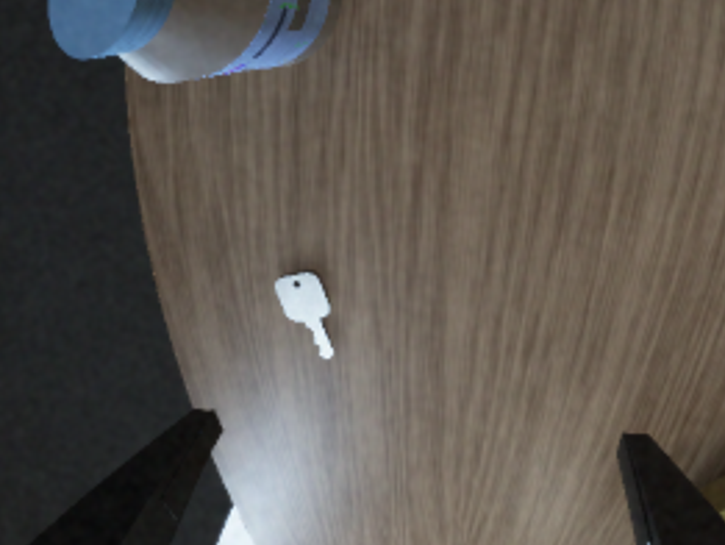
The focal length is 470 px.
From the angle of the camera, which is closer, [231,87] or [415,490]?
[231,87]

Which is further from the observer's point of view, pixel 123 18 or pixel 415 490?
pixel 415 490

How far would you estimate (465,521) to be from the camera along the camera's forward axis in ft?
0.925

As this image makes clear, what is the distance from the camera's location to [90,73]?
313 mm

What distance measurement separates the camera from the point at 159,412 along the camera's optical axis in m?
0.450

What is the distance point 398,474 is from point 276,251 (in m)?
0.155

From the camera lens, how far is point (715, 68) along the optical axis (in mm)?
133

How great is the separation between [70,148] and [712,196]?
0.411m

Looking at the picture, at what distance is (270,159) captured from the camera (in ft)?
0.651

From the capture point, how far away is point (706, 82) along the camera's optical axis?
136mm

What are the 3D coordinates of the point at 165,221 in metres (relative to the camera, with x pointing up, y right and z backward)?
(0.026, -0.102, -0.226)

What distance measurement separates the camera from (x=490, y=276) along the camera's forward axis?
7.79 inches

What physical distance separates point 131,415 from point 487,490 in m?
0.334

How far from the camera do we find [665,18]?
13.2 centimetres

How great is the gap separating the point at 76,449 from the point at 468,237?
1.162 ft

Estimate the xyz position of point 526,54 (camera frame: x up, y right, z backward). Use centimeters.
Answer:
(8.3, 5.7, -15.4)
